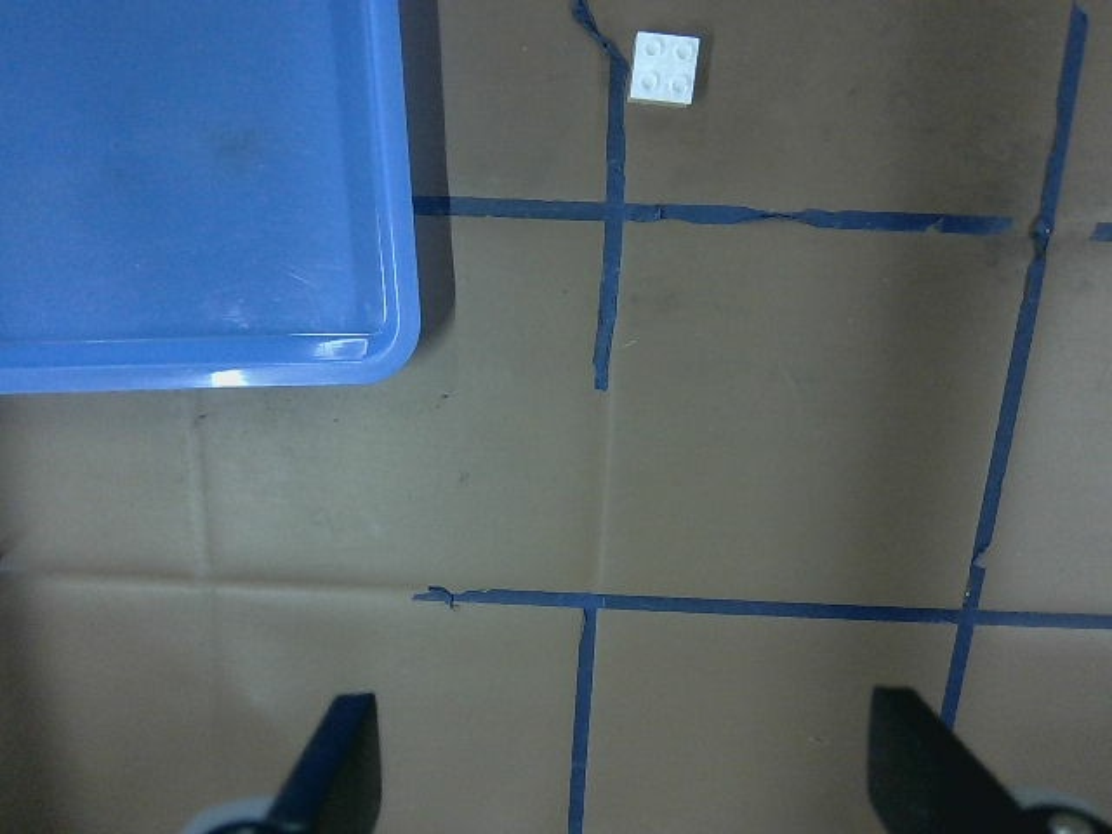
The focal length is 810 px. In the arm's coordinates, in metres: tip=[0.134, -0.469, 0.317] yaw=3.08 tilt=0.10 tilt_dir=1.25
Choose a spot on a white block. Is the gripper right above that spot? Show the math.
White block: pixel (666, 59)
Going straight down, the gripper lands at: (593, 402)
Gap right in the picture ~ 0.039 m
Gap up in the picture ~ 0.184 m
Picture right, in the arm's axes = (cos(yaw), sin(yaw)) = (cos(3.08), sin(3.08)) = (-0.998, 0.062)
Picture up, in the arm's axes = (-sin(yaw), cos(yaw)) = (-0.062, -0.998)
Move = gap right * picture right + gap up * picture up = 0.039 * (-0.998, 0.062) + 0.184 * (-0.062, -0.998) = (-0.050, -0.181) m
Target = tip + move = (0.134, -0.469) + (-0.050, -0.181) = (0.084, -0.650) m
Length of the move = sqrt((-0.050)**2 + (-0.181)**2) = 0.188 m
Lined up (within 0.02 m)? 0.188 >= 0.02, so no
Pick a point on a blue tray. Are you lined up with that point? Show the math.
Blue tray: pixel (205, 204)
Going straight down, the gripper lands at: (593, 402)
Gap right in the picture ~ -0.218 m
Gap up in the picture ~ 0.120 m
Picture right, in the arm's axes = (cos(yaw), sin(yaw)) = (cos(3.08), sin(3.08)) = (-0.998, 0.062)
Picture up, in the arm's axes = (-sin(yaw), cos(yaw)) = (-0.062, -0.998)
Move = gap right * picture right + gap up * picture up = -0.218 * (-0.998, 0.062) + 0.120 * (-0.062, -0.998) = (0.210, -0.133) m
Target = tip + move = (0.134, -0.469) + (0.210, -0.133) = (0.344, -0.602) m
Length of the move = sqrt(0.210**2 + (-0.133)**2) = 0.249 m
Lined up (within 0.02 m)? 0.249 >= 0.02, so no
